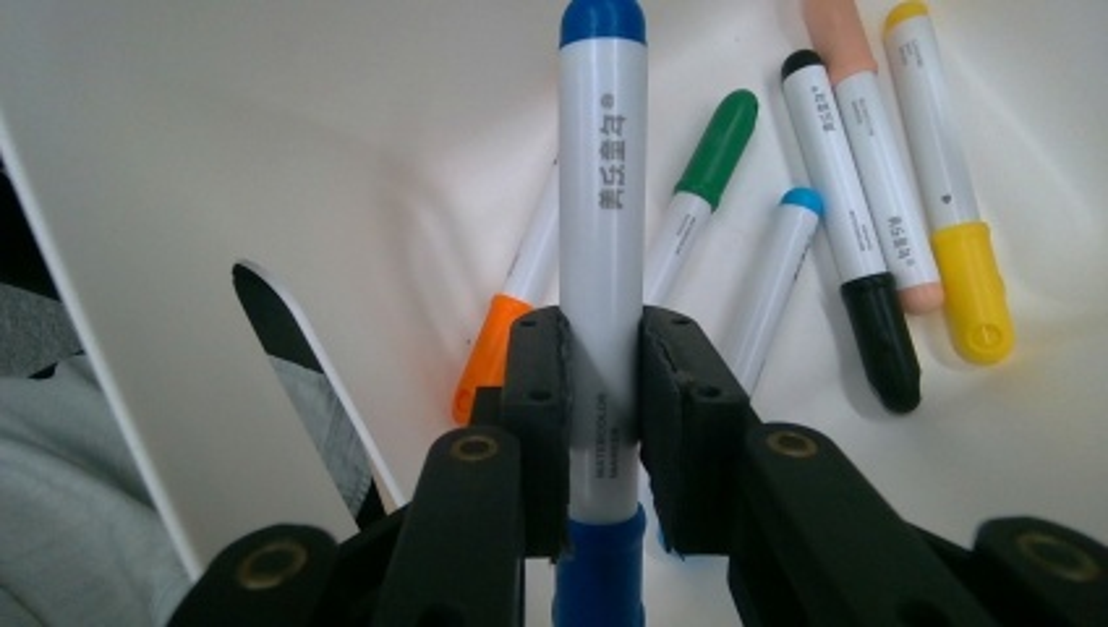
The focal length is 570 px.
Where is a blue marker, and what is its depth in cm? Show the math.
Pixel: (602, 92)
Endpoints: (563, 313), (639, 313)
Span in pixels = 639 - 563 = 76 px
Physical span ~ 1.3 cm
Distance from the camera = focal length * physical span / span in pixels = 570 * 1.3 / 76 = 9.8 cm
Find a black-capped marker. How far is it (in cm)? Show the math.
Pixel: (866, 291)
Endpoints: (794, 52), (906, 412)
Span in pixels = sqrt((906 - 794)**2 + (412 - 52)**2) = 377 px
Physical span ~ 13.9 cm
Distance from the camera = focal length * physical span / span in pixels = 570 * 13.9 / 377 = 21.0 cm
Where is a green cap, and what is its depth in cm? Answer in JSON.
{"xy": [722, 147], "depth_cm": 20.8}
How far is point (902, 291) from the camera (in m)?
0.198
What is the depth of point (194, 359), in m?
0.091
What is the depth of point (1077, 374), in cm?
20.1
